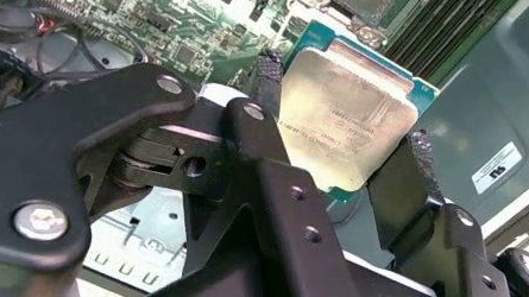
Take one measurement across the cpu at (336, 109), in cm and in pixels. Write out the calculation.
Actual size ~ 4.2 cm
Endpoints: (286, 74), (394, 150)
Size in pixels = sqrt((394 - 286)**2 + (150 - 74)**2) = 132 px
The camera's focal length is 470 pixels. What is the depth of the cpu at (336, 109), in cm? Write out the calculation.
Depth = focal length * actual size / size in pixels = 470 * 4.2 / 132 = 15.0 cm
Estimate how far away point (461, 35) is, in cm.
31.8
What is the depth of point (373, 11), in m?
0.311
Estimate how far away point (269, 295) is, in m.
0.072
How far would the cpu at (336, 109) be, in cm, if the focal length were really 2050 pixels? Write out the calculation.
Depth = focal length * actual size / size in pixels = 2050 * 4.2 / 132 = 65.2 cm
